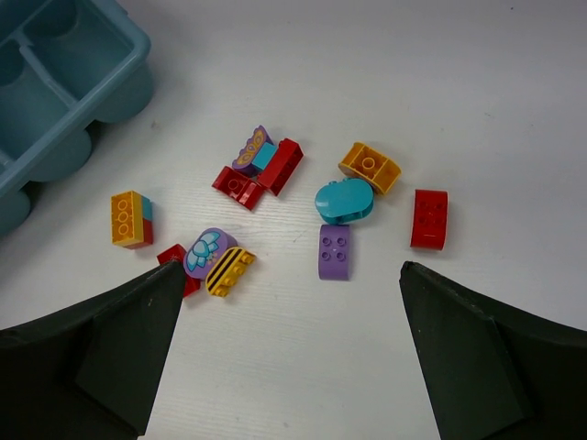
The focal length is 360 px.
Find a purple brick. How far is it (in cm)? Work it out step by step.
Pixel: (335, 237)
Edge pixels: (333, 278), (335, 225)
Apparent size = sqrt((335 - 333)^2 + (278 - 225)^2) = 53 px
Real size: about 5.8 cm
Depth = focal length * real size / apparent size = 360 * 5.8 / 53 = 39.4 cm
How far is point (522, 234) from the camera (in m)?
0.368
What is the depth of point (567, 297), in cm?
34.4
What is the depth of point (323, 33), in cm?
49.2
